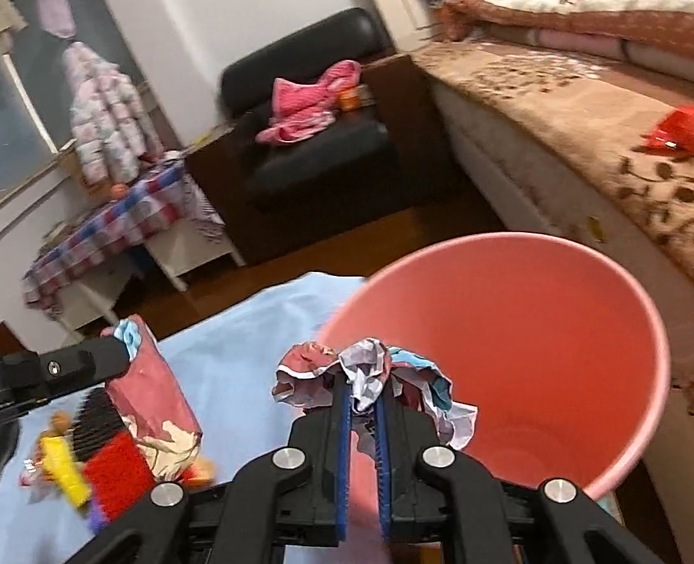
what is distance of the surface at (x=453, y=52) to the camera It's 1.13 metres away.
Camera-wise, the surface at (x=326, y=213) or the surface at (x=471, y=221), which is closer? Should be the surface at (x=471, y=221).
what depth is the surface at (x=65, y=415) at About 0.38 metres from the camera.
